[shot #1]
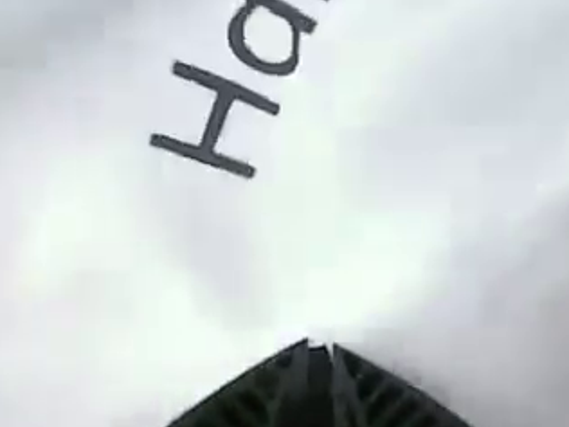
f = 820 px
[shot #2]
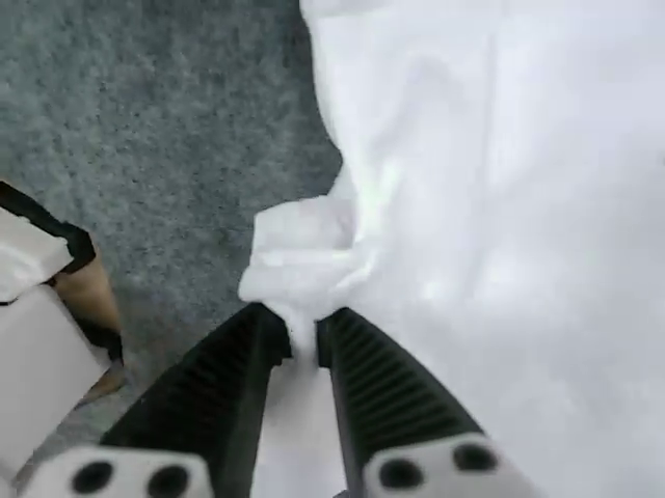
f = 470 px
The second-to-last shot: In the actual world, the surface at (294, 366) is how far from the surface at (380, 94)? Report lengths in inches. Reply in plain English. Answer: About 1.8 inches apart.
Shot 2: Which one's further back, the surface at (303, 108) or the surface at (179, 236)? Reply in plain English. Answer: I think the surface at (179, 236).
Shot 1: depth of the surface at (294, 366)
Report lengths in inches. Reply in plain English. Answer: That's 5.0 inches.
